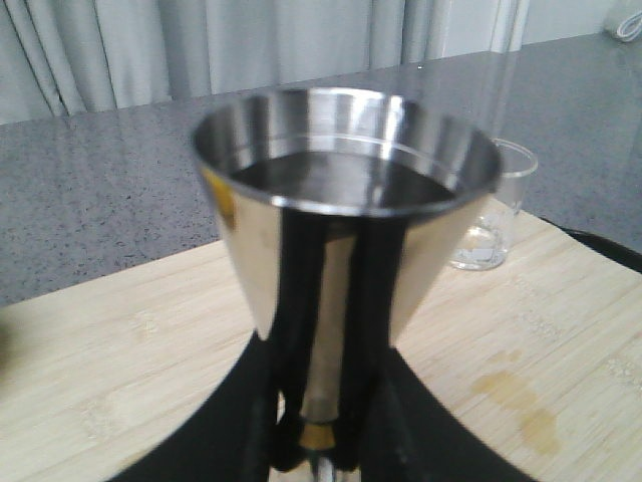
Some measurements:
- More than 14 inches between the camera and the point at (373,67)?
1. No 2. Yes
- 2
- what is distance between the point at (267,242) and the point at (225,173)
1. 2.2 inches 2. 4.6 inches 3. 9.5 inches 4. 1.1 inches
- 4
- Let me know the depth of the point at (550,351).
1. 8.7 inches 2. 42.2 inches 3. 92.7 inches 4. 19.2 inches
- 1
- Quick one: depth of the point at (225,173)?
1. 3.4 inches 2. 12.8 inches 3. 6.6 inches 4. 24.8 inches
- 1
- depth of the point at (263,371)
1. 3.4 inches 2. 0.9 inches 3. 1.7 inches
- 1
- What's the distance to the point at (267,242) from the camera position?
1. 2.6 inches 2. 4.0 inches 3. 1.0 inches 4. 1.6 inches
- 1
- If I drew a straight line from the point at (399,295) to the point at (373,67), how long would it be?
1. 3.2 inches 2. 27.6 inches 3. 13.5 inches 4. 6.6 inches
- 2
